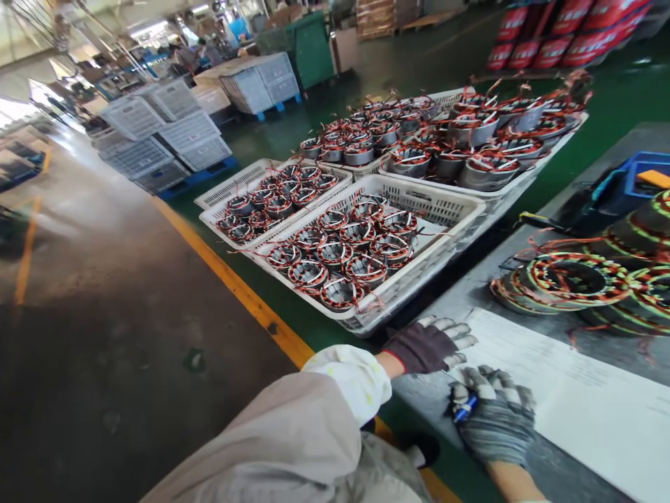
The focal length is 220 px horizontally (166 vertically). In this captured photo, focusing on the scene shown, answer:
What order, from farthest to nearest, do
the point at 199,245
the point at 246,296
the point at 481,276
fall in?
the point at 199,245 > the point at 246,296 > the point at 481,276

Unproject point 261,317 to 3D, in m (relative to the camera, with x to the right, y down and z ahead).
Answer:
(-0.458, 0.540, 1.307)

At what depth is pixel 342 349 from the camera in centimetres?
38.5

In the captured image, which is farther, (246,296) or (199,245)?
(199,245)

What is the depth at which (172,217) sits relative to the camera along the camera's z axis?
2013 millimetres

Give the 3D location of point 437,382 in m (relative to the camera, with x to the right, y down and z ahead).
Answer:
(0.197, 0.342, 0.468)

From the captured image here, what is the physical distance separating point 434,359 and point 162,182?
2987mm

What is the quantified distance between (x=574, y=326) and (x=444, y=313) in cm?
23.5

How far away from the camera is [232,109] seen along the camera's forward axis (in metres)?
3.22

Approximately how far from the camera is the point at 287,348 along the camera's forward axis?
1179 mm

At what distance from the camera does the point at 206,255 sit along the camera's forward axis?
5.337 feet

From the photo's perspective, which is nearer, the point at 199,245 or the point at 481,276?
the point at 481,276

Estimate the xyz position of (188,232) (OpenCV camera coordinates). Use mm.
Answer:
(-1315, -219, 1812)

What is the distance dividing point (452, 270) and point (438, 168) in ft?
2.38

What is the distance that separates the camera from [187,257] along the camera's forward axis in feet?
5.89

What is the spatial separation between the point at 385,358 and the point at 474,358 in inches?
7.52

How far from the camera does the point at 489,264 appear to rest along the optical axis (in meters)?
0.63

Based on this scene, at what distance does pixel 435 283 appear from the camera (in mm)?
1235

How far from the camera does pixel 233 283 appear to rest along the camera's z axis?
4.948 feet

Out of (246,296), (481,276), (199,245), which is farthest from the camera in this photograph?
(199,245)

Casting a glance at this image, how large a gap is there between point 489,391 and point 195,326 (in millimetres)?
1511

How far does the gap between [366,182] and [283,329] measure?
3.621 feet
